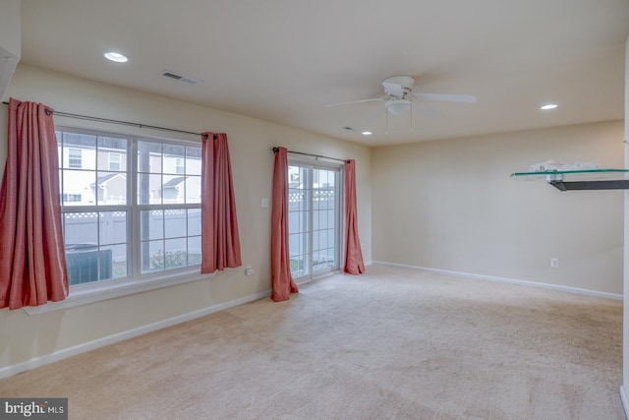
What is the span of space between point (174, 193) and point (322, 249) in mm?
2914

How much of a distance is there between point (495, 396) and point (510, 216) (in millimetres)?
3678

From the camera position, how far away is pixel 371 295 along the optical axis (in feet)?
15.7

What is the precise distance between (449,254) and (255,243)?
3522 mm

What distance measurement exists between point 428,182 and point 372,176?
1.17 metres

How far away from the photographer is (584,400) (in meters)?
2.29

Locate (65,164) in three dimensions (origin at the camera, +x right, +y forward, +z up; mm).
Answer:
(-2221, 2975, 403)

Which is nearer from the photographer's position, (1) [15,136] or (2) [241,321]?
(1) [15,136]

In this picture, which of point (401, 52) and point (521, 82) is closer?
point (401, 52)

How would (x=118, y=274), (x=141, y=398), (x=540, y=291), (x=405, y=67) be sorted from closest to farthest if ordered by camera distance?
1. (x=141, y=398)
2. (x=405, y=67)
3. (x=118, y=274)
4. (x=540, y=291)

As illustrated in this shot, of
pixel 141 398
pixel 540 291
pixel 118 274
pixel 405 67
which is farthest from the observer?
pixel 540 291

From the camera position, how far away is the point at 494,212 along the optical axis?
17.9ft

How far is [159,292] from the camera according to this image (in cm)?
357

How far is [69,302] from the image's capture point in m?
2.93

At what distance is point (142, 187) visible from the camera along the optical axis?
3496mm

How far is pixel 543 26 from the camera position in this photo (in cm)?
209

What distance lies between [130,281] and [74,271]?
0.50 m

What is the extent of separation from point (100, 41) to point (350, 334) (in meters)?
3.25

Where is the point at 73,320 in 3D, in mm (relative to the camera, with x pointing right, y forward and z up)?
(-2143, 2963, -977)

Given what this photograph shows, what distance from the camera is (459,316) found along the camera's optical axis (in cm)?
391

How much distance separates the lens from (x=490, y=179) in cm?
546

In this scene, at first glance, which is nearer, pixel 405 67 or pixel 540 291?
pixel 405 67

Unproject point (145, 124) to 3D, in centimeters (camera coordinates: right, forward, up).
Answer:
(-173, 342, 88)
